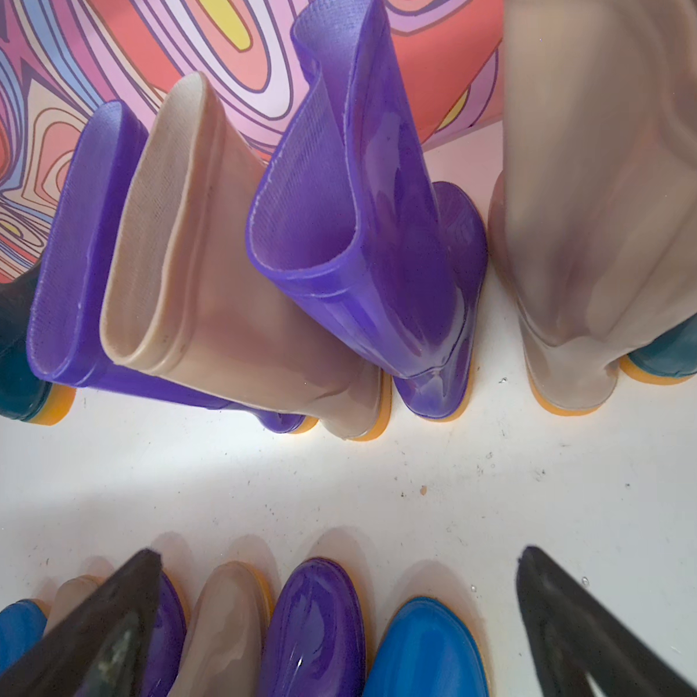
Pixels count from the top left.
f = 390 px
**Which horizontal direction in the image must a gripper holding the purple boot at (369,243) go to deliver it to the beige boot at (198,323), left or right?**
Left

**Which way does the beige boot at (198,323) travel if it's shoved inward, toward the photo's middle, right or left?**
Right

